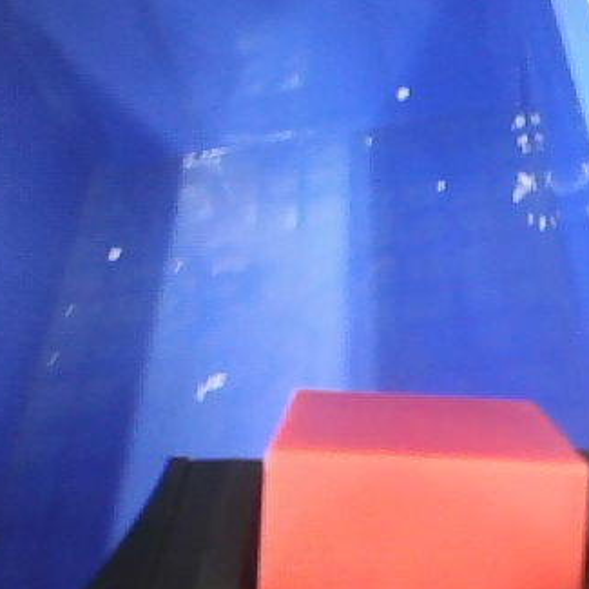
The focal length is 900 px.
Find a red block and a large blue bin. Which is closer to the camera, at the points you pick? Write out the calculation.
Red block: at (423, 519), depth ≈ 9.1 cm
Large blue bin: at (169, 174), depth ≈ 63.2 cm
Comparison: 9.1 < 63.2
Closer to the camera: red block
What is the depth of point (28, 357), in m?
0.52
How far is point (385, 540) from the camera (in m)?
0.09
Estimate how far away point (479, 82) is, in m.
0.60
